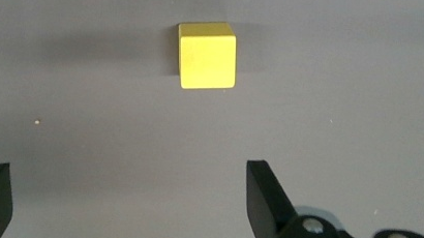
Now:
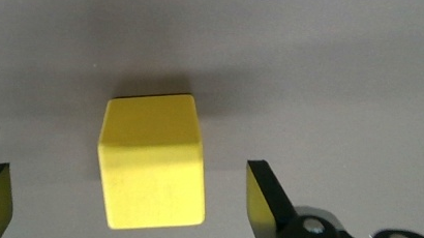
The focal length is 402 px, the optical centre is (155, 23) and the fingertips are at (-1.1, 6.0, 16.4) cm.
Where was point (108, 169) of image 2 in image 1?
[183, 47]
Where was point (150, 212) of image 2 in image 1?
[205, 78]
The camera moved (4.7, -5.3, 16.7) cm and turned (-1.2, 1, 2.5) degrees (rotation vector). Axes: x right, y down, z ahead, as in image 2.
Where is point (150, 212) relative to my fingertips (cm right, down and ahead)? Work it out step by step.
In image 1: (205, 78)
Lens distortion: small
Without the rotation = (205, 78) rotated by (1.2, -1, -2.5) degrees = (200, 67)
Disparity in y = 67 − 212 = -145 px
Pixels from centre = 67 − 23 = 44 px
Depth = (focal length × move down − pixels from centre × move ahead) / disparity = (402 × (-5.3) − 44 × 16.7) / (-145) = (-2130.6 − 734.8) / (-145) = -2865.4 / (-145) = 19.8 cm
Right of the camera = (x − centre x) × depth / focal length = (150 − 155) × 19.8 / 402 = -0.2 cm
Down from the camera = (y − centre y) × depth / focal length = (212 − 23) × 19.8 / 402 = 9.3 cm
From the fingertips = (right, down, depth) − fingertips = (-0.2, 9.3, 19.8) − (-1.1, 6.0, 16.4) = (0.9, 3.3, 3.4) cm
Is that point where the fingertips would close? no
